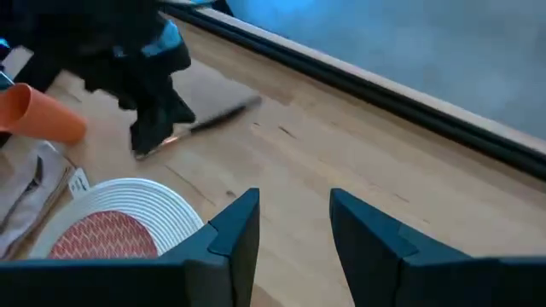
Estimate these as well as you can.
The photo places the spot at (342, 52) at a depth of fifty-two inches.
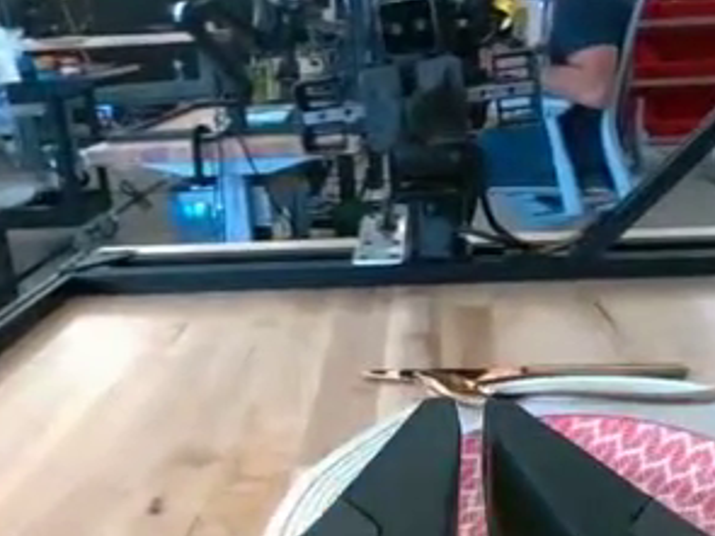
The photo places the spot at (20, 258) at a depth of one hundred forty-five inches.
